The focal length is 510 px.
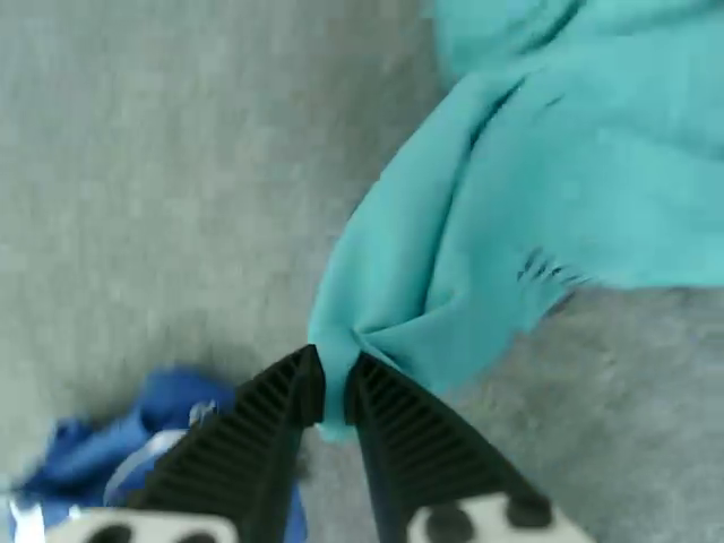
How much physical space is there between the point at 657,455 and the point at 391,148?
19.7 centimetres

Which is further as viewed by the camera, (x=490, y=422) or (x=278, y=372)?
(x=490, y=422)

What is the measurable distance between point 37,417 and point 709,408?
1.174ft

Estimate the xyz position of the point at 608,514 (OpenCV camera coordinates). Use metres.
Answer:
(0.122, 0.119, 0.253)

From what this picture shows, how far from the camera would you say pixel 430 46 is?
0.25 m

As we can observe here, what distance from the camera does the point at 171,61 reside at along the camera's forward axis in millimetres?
273

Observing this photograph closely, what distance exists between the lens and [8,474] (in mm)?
304

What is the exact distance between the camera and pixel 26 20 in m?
0.29

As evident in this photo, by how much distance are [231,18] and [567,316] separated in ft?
0.75

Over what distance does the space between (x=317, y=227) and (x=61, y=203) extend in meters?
0.15

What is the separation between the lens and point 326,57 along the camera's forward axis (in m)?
0.26

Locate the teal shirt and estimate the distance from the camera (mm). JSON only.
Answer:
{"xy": [532, 192], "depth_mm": 214}

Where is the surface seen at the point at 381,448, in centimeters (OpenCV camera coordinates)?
(0.4, 3.3, 9.6)

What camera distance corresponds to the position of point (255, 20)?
0.868 ft

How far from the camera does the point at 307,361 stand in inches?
4.84

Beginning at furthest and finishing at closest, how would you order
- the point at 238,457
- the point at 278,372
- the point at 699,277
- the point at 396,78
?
1. the point at 396,78
2. the point at 699,277
3. the point at 278,372
4. the point at 238,457

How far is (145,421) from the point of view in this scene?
23.6 centimetres

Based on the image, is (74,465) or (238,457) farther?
(74,465)
